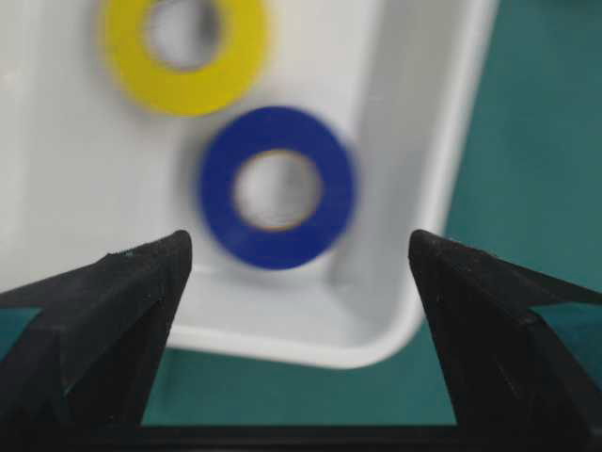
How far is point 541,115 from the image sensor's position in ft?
0.93

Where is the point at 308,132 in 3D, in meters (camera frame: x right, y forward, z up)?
(0.007, 0.266, 0.039)

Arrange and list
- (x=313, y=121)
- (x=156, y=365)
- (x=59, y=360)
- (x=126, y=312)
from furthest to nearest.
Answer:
(x=313, y=121)
(x=156, y=365)
(x=126, y=312)
(x=59, y=360)

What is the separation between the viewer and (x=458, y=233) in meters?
0.30

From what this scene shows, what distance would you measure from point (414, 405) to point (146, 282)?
224 millimetres

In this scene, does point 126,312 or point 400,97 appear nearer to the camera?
point 126,312

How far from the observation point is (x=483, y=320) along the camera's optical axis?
11.4cm

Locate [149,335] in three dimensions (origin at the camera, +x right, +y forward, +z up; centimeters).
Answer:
(-3.3, 13.8, -2.6)

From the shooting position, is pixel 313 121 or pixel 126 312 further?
pixel 313 121

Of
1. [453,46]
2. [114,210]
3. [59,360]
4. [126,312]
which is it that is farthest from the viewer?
[114,210]

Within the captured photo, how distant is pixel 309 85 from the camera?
283 mm

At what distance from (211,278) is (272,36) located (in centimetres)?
11.9

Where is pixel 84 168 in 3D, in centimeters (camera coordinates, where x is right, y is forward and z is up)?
(-10.1, 29.0, 2.6)

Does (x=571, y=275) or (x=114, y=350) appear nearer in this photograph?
(x=114, y=350)

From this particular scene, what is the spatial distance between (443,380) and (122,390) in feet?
0.72

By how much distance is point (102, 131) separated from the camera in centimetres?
28.7

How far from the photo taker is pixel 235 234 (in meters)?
0.27

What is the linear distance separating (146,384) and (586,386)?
89 millimetres

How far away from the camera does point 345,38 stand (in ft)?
0.92

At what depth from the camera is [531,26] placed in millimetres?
277

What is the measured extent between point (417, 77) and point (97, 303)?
0.675 ft

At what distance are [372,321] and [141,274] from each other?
16.8cm

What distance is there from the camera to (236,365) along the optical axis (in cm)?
31.0
